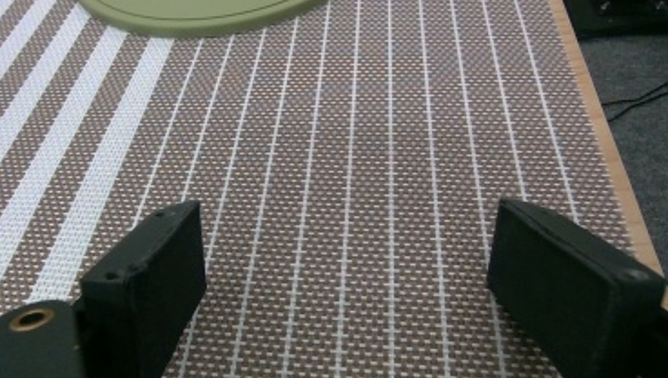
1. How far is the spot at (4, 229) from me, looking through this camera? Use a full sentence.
The distance between the lens and the spot at (4, 229) is 11.7 centimeters.
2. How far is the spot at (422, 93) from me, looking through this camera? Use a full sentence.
The distance between the lens and the spot at (422, 93) is 14.1 centimeters.
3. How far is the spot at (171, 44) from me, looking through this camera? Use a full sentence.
The distance between the lens and the spot at (171, 44) is 16.2 centimeters.
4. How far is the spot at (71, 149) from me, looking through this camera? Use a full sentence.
The distance between the lens and the spot at (71, 149) is 13.3 centimeters.
